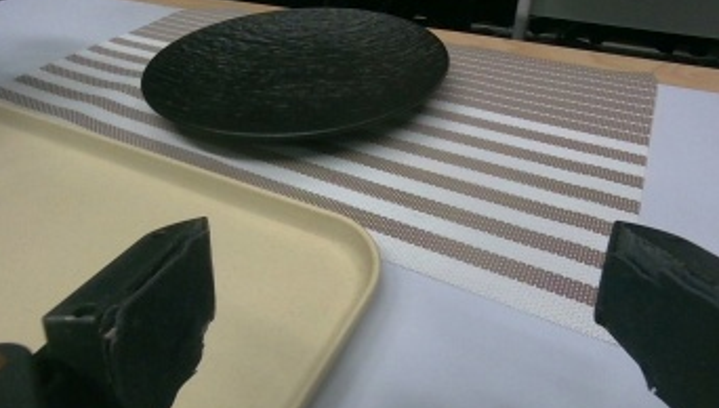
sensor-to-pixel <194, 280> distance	81 mm
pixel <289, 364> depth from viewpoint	164 mm
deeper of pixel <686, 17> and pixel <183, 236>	pixel <686, 17>
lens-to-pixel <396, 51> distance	343 mm
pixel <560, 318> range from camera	177 mm
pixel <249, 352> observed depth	168 mm
